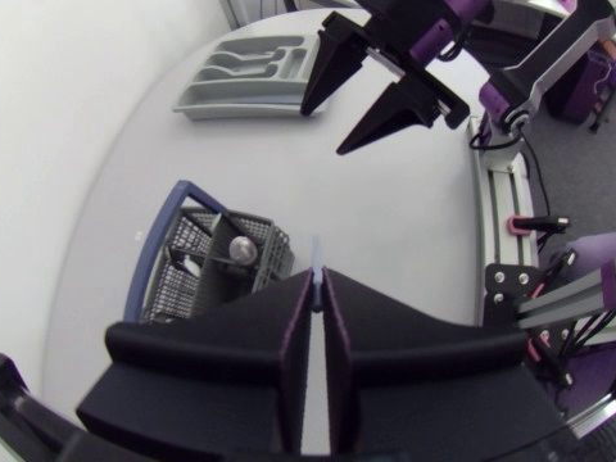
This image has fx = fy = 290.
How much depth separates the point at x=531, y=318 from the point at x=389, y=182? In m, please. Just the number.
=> 0.235
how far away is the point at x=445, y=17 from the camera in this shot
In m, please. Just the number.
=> 0.161
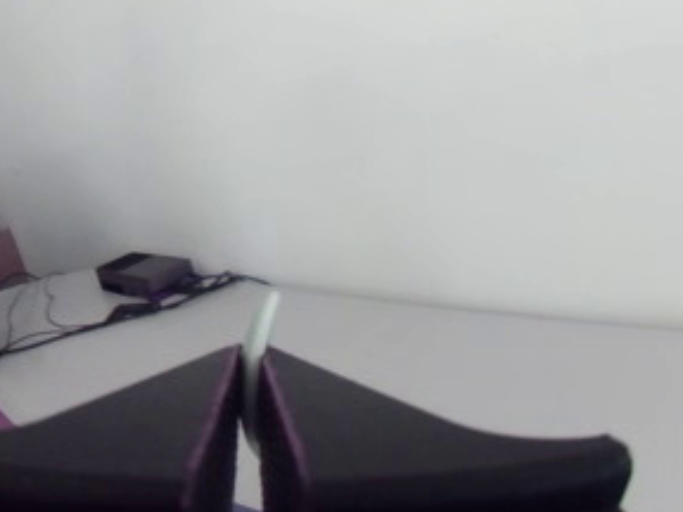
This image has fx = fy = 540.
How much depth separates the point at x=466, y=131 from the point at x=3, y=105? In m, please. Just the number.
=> 0.892
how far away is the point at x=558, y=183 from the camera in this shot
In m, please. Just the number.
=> 0.651
